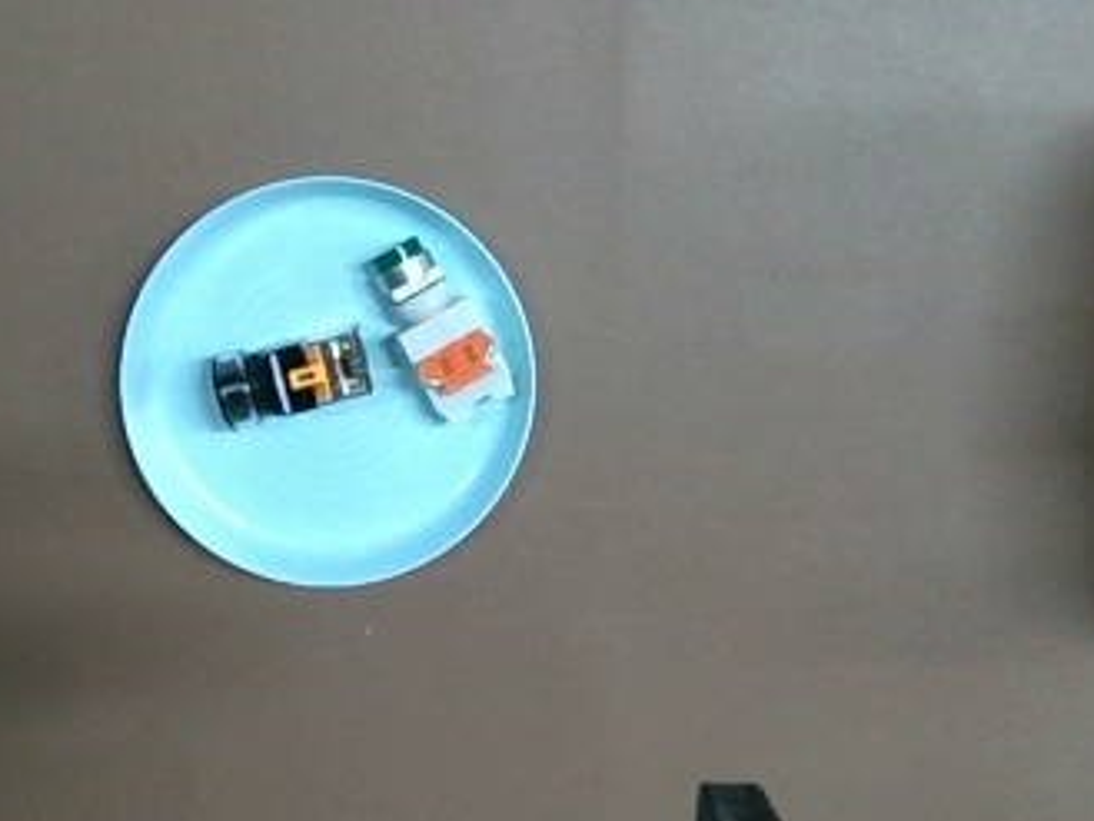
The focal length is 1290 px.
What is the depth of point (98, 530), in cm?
59.1
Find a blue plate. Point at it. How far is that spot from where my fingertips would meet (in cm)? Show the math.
Where the fingertips would meet: pixel (322, 817), depth: about 16.4 cm
Blue plate: pixel (294, 516), depth: about 59.0 cm
Forward = object depth - fingertip depth = 59.0 - 16.4 = 42.6 cm
Right of the fingertips: about -4.0 cm
Down from the fingertips: about 2.3 cm
Total distance = sqrt(forward^2 + right^2 + down^2) = sqrt(42.6^2 + (-4.0)^2 + 2.3^2) = 42.8 cm
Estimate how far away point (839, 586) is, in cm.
60.5
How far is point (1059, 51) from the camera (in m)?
0.583
